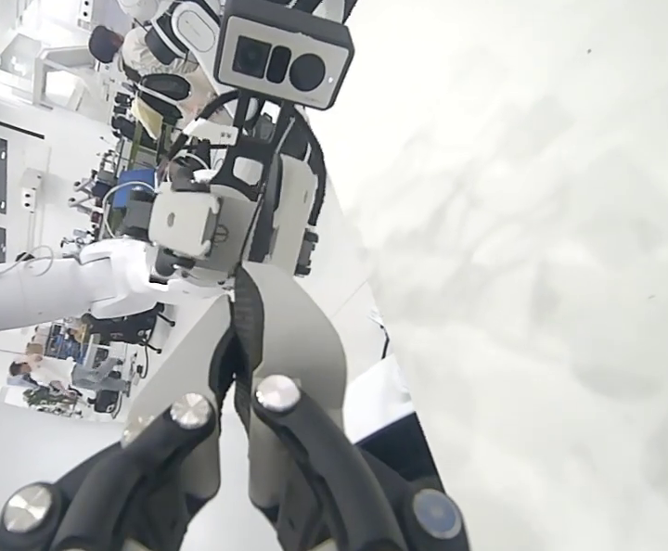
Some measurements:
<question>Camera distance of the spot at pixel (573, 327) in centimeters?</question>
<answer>22.8</answer>
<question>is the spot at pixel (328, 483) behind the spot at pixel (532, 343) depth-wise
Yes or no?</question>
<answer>No.</answer>
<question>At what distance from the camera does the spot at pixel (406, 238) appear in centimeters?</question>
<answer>35.9</answer>
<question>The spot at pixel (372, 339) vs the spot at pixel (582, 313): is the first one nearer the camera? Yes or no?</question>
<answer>No.</answer>
